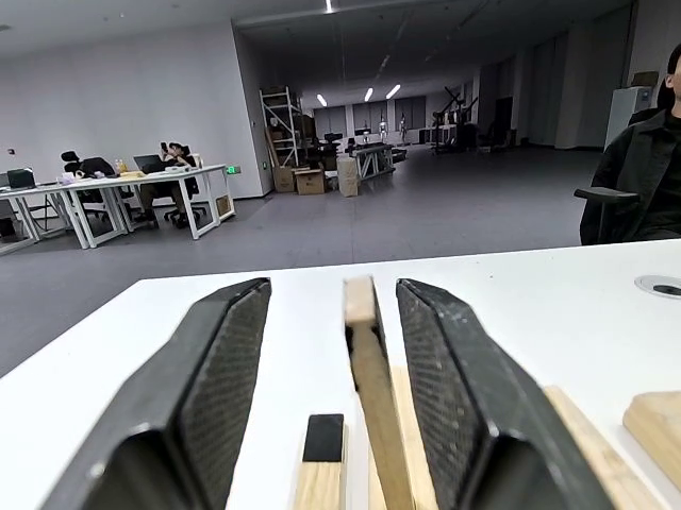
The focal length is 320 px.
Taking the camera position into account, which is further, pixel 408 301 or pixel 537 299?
pixel 537 299

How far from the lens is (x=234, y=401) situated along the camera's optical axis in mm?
70

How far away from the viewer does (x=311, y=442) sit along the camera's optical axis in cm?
19.9

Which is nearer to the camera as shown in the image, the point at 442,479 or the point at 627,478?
the point at 442,479

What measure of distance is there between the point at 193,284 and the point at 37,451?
278 mm

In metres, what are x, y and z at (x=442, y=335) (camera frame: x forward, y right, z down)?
(0.065, 0.021, 0.013)

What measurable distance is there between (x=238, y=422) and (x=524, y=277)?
16.36 inches

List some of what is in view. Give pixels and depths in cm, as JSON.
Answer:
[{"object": "black-capped leg", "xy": [319, 483], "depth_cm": 17.5}]

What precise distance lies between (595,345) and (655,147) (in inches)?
44.73

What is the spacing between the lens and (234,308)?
74mm

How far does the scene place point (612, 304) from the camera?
331mm

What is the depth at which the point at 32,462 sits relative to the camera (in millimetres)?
224

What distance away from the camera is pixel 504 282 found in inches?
15.66

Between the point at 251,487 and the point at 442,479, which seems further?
the point at 251,487

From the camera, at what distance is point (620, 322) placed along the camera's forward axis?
302 mm

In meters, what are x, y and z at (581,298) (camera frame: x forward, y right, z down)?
(0.347, 0.259, 0.029)

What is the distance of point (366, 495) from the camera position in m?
0.180

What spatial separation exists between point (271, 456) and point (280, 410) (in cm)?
3.7
